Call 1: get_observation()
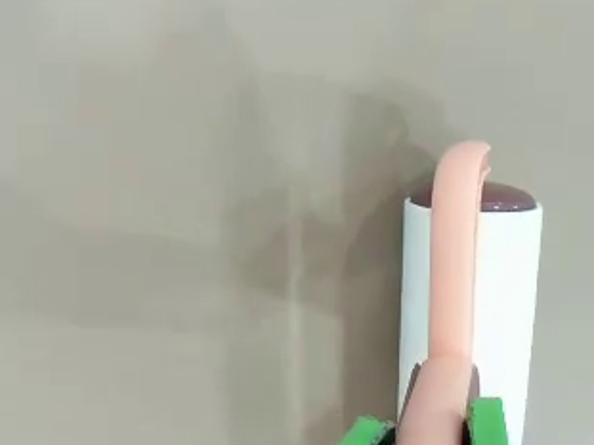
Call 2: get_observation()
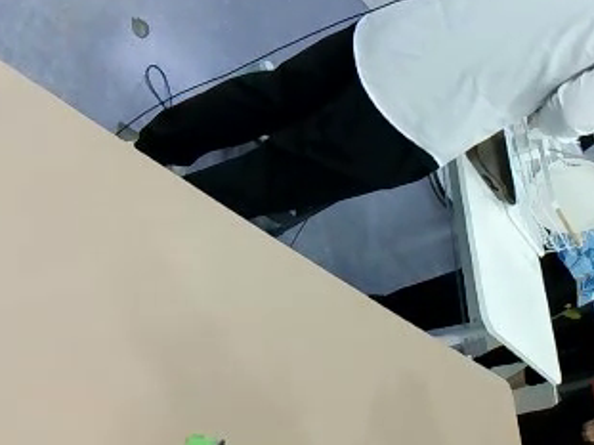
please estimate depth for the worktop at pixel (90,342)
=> ~50.3 cm.
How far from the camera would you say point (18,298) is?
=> ~45.9 cm.
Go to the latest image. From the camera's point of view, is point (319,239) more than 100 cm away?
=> Yes.
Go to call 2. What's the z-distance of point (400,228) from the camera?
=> ~315.8 cm.
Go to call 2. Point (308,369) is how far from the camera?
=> ~73.4 cm.
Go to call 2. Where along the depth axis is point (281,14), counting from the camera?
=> ~269.2 cm.
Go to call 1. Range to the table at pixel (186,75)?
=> ~18.5 cm.
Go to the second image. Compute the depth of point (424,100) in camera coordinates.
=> ~114.6 cm.
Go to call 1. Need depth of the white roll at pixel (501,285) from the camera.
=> ~19.5 cm.
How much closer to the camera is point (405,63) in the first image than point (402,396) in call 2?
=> 67.5 cm.
